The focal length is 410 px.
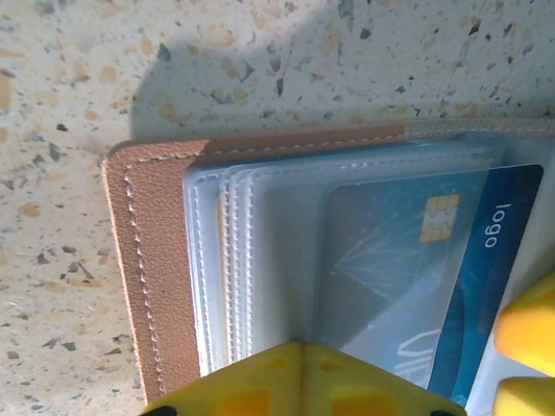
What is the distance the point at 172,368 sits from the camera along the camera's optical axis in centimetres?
9.3

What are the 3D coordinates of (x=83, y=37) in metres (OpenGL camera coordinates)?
(-0.029, 0.026, -0.062)

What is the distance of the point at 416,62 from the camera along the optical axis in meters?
0.08

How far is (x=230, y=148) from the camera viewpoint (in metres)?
0.08

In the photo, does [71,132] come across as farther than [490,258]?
No

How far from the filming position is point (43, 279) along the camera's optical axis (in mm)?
77

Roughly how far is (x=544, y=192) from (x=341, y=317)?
0.06 metres

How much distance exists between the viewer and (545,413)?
0.08 meters

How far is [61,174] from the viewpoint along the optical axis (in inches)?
2.75

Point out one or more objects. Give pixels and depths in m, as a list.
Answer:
- salmon-brown card holder (151,270): 0.081 m
- blue credit card (484,250): 0.101 m

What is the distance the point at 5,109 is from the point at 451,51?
8.2cm

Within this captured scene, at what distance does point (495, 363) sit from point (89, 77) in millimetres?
130

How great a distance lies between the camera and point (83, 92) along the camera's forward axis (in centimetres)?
6.6

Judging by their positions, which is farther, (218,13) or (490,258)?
(490,258)

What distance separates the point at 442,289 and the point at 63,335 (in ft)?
0.29

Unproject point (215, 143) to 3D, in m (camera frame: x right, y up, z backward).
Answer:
(-0.011, 0.012, -0.075)

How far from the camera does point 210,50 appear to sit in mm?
69

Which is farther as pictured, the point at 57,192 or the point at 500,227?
the point at 500,227
